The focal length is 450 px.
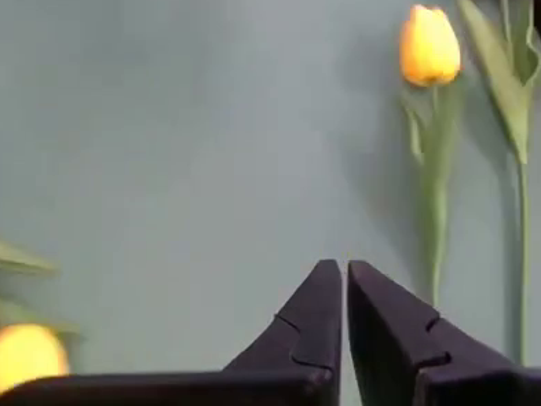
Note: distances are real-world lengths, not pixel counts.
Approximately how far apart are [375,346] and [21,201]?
0.881 feet

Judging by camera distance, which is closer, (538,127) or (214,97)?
(538,127)

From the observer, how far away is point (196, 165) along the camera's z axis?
27.4 centimetres

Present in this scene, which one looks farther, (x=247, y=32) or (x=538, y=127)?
(x=247, y=32)

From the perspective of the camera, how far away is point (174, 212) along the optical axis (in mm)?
268

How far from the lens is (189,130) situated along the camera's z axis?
28.2cm

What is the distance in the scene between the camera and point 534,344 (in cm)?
21.6

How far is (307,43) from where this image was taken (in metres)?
0.286

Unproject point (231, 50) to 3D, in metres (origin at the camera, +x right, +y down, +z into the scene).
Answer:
(-0.024, -0.099, 0.293)

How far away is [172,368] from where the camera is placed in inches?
9.57

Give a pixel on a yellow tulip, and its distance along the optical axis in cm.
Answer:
(430, 44), 24.5 cm

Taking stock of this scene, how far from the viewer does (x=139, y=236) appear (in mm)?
267

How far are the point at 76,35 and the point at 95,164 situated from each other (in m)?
0.098

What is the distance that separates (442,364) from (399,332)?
0.033ft

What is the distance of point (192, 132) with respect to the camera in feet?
0.922

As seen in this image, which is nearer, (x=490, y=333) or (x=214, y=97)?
(x=490, y=333)

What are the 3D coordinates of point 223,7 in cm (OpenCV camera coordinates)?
(-3.1, -13.1, 30.4)

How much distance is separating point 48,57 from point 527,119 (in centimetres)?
30.7
